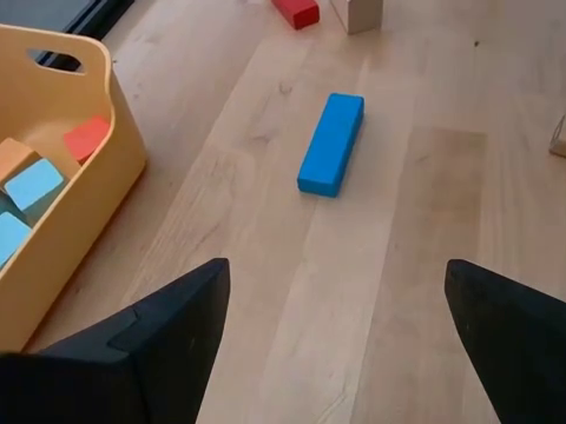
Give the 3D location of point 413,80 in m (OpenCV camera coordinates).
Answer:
(0.097, -0.098, 0.280)

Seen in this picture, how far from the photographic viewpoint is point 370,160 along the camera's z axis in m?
0.248

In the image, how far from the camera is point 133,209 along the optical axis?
260 millimetres

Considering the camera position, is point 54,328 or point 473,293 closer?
point 473,293

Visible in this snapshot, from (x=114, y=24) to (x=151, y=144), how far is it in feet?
0.583

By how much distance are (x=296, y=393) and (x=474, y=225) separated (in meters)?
0.134

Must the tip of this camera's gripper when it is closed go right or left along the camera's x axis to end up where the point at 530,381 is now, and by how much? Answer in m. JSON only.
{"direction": "right", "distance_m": 0.032}

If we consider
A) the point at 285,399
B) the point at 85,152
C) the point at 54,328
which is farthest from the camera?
the point at 85,152

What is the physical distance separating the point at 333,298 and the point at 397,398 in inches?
2.26

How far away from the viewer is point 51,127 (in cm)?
30.3

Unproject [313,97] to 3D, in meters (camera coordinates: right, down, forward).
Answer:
(0.023, -0.086, 0.287)

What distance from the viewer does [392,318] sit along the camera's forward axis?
194 millimetres

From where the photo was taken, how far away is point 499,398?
8.1 cm

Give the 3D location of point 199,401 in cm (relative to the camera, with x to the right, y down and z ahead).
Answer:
(-1.9, 4.3, 8.7)

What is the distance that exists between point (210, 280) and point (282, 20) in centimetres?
31.6

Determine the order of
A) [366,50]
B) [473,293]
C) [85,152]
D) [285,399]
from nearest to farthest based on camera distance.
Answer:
[473,293] < [285,399] < [85,152] < [366,50]

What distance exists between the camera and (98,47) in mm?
222

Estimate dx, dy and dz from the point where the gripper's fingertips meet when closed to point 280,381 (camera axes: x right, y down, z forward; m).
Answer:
(-0.017, 0.063, 0.079)

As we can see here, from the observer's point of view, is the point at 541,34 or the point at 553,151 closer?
the point at 553,151

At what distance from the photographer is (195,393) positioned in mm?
84

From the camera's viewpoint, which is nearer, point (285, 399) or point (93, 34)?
point (285, 399)

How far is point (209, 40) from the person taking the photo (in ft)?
1.133

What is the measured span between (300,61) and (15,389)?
0.309m

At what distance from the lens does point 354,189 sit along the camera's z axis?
0.784 feet

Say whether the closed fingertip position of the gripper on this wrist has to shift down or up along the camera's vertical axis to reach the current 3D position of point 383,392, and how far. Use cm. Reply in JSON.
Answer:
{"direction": "down", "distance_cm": 6.5}

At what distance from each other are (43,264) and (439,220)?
219 mm

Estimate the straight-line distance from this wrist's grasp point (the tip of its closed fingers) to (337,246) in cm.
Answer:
11.3
